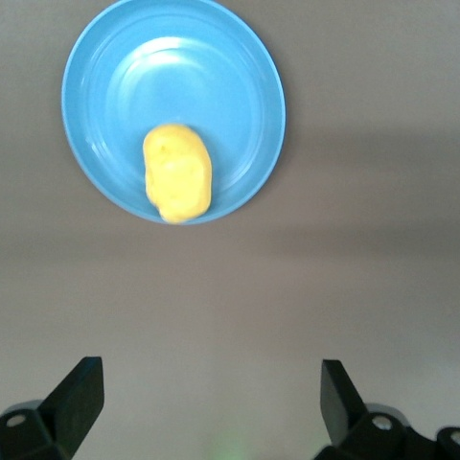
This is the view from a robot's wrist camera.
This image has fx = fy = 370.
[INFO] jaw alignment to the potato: 41 mm to the left, then 91 mm up
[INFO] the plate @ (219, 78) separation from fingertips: 261 mm
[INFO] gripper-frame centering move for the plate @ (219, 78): 6 mm to the left, then 177 mm up
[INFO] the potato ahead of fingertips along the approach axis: 166 mm
